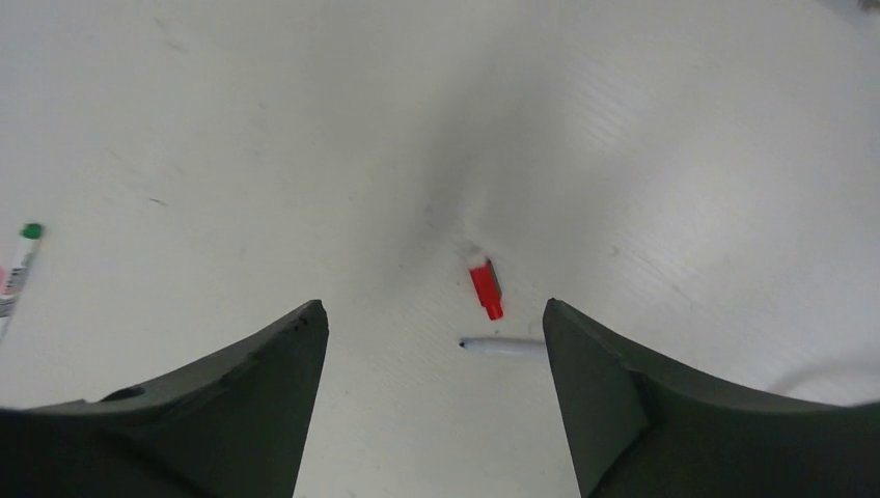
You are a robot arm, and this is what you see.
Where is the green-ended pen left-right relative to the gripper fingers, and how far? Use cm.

29.8 centimetres left

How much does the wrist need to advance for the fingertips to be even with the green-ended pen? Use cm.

13.7 centimetres

